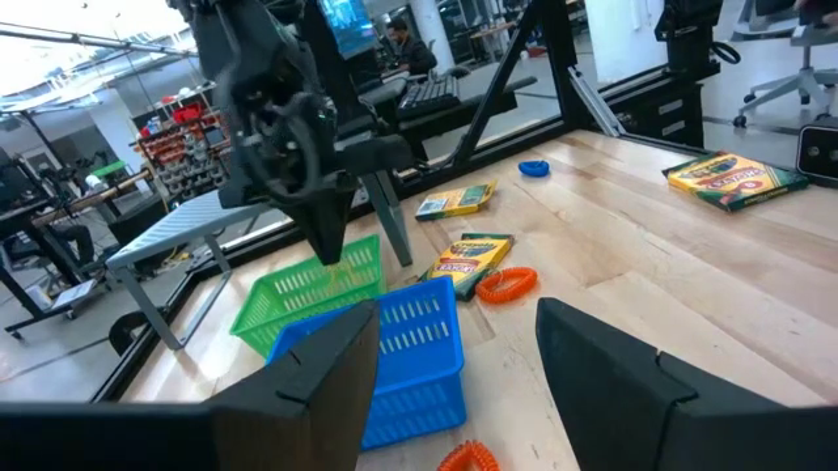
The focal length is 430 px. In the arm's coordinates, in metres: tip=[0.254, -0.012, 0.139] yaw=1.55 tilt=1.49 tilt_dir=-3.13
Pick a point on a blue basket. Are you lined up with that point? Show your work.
Blue basket: pixel (417, 407)
Where the gripper would land if it went straight down: below the image
Offset right in the image ~ -0.063 m
Offset up in the image ~ 0.105 m
Image right, in the arm's axes = (cos(yaw), sin(yaw)) = (cos(1.55), sin(1.55)) = (0.021, 1.000)
Image up, in the arm's axes = (-sin(yaw), cos(yaw)) = (-1.000, 0.021)
Move = offset right * image right + offset up * image up = -0.063 * (0.021, 1.000) + 0.105 * (-1.000, 0.021) = (-0.106, -0.061) m
New position = tip + move = (0.254, -0.012) + (-0.106, -0.061) = (0.148, -0.073) m
Length of the move = sqrt((-0.106)**2 + (-0.061)**2) = 0.122 m
Lined up (within 0.02 m)? 0.122 >= 0.02, so no
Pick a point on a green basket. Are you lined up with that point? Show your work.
Green basket: pixel (307, 289)
Where the gripper would land if it went straight down: below the image
Offset right in the image ~ -0.203 m
Offset up in the image ~ 0.326 m
Image right, in the arm's axes = (cos(yaw), sin(yaw)) = (cos(1.55), sin(1.55)) = (0.021, 1.000)
Image up, in the arm's axes = (-sin(yaw), cos(yaw)) = (-1.000, 0.021)
Move = offset right * image right + offset up * image up = -0.203 * (0.021, 1.000) + 0.326 * (-1.000, 0.021) = (-0.330, -0.196) m
New position = tip + move = (0.254, -0.012) + (-0.330, -0.196) = (-0.076, -0.208) m
Length of the move = sqrt((-0.330)**2 + (-0.196)**2) = 0.384 m
Lined up (within 0.02 m)? 0.384 >= 0.02, so no
